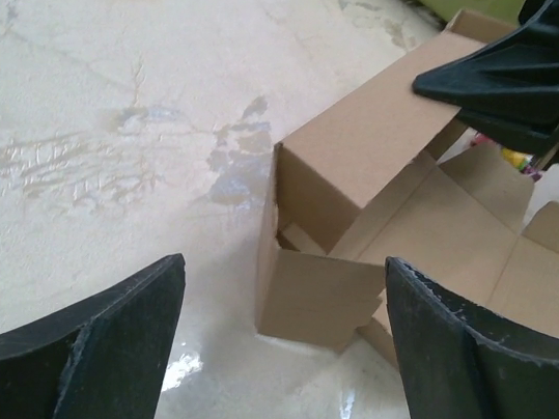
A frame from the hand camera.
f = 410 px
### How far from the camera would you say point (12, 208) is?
Its depth is about 0.223 m.

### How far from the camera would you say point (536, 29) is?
Its depth is about 0.224 m.

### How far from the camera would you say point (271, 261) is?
Its depth is about 0.178 m.

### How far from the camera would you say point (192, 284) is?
Its depth is about 0.229 m.

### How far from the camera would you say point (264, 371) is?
Its depth is about 0.214 m.

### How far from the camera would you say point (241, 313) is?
Its depth is about 0.228 m.

